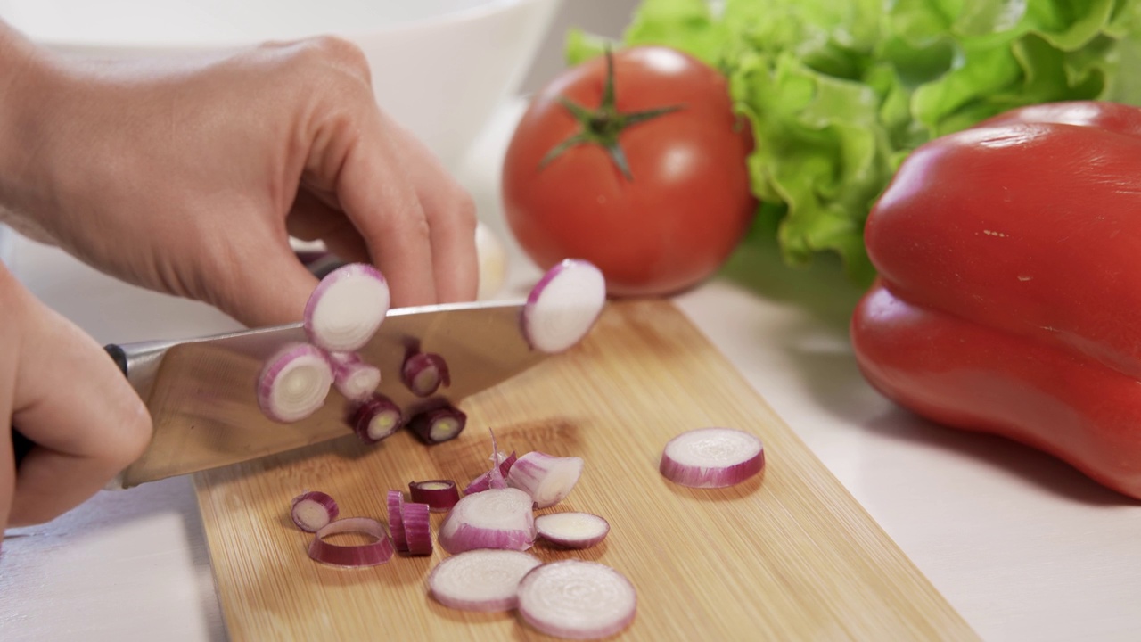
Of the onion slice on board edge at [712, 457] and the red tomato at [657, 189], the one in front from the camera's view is the onion slice on board edge.
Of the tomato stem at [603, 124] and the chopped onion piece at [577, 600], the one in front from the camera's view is the chopped onion piece.
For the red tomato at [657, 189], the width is 84mm.
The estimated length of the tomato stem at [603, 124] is 53mm.
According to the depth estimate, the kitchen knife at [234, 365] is 448mm from the camera.
